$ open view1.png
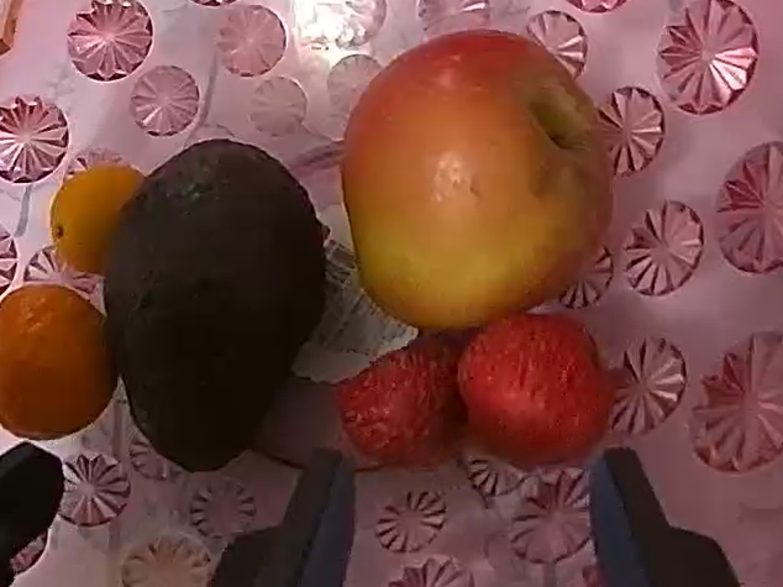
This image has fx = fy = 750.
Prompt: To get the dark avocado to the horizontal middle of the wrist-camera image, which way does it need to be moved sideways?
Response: right

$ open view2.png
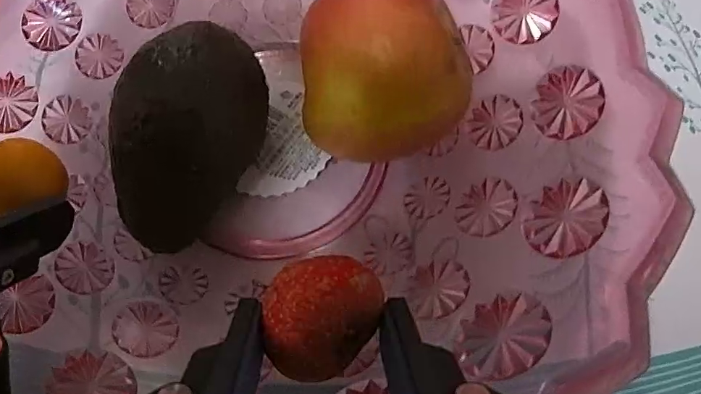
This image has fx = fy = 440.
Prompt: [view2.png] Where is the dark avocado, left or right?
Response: left

